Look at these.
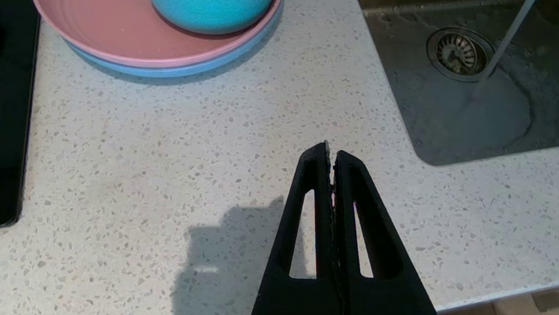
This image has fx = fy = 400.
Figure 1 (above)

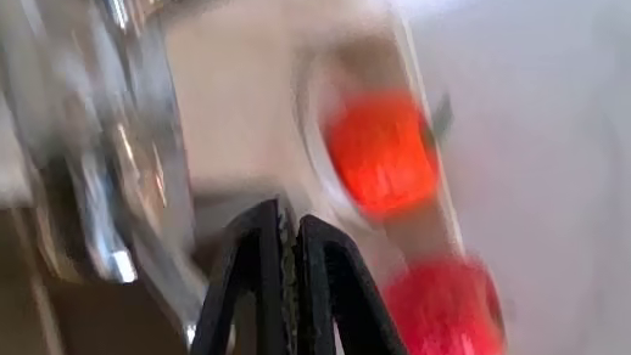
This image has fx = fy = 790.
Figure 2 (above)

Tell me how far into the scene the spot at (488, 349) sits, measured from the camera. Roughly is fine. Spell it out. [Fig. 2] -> Forty-nine centimetres.
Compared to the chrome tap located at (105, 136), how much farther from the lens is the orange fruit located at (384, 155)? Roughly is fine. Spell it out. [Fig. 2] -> Twenty-seven centimetres.
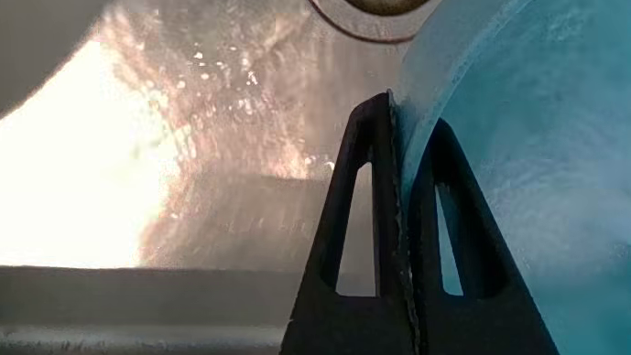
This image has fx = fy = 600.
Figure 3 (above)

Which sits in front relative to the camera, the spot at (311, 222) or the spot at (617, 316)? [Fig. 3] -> The spot at (617, 316).
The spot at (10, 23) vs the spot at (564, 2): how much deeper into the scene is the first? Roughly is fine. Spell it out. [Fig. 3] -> Seventeen centimetres.
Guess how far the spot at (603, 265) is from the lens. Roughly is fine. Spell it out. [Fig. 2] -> Fifty-three centimetres.
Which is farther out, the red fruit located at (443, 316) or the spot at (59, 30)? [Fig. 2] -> The red fruit located at (443, 316).
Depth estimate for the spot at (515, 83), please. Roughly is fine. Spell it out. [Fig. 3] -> Fifteen centimetres.
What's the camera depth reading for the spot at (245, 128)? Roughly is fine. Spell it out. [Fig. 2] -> Forty-four centimetres.
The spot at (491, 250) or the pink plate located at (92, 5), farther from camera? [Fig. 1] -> The pink plate located at (92, 5).
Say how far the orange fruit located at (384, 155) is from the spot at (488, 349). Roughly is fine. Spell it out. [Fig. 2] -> Thirteen centimetres.
